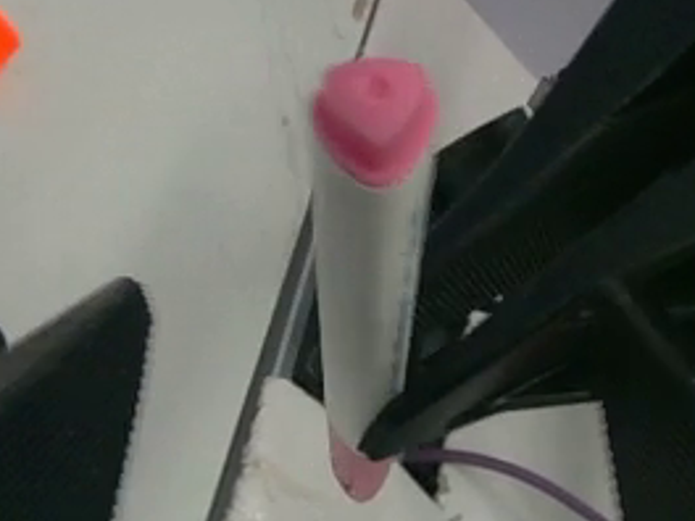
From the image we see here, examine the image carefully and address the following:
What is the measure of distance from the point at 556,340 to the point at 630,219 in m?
0.023

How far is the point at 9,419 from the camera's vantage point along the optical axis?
0.102 meters

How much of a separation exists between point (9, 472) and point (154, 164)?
1.258 ft

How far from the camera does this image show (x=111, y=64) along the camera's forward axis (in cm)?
48.1

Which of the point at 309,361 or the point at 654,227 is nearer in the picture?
the point at 654,227

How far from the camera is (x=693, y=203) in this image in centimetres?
15.6

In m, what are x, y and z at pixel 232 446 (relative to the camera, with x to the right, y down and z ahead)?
(-0.049, 0.079, 0.453)

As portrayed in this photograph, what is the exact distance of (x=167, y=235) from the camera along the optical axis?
46.7 centimetres

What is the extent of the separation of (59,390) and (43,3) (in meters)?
0.387

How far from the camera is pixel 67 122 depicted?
0.448m

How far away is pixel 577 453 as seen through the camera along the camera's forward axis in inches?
25.54

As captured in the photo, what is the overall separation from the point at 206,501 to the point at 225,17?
26.5cm

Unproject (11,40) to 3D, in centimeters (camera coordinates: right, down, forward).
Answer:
(-13.6, -9.0, 42.0)

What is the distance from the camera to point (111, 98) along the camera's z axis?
1.551 feet

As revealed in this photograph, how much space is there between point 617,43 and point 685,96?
0.59 inches

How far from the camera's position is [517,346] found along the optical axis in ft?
0.525

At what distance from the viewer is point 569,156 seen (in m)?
0.166

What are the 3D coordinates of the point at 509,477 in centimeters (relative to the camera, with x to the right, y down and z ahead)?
(9.2, 12.2, 58.5)

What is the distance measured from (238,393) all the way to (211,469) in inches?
1.57

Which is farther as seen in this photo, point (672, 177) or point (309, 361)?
point (309, 361)
